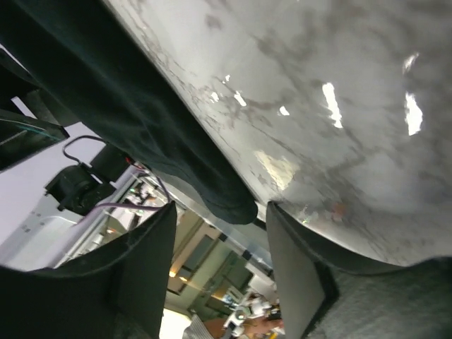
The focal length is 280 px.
**Determine whether the black cloth @ (x=69, y=42) is positioned to the right of the gripper in the frame. True or false?**
false

**How far away along the pointing direction is the black cloth @ (x=69, y=42) from the gripper fingertips?**
0.6 cm

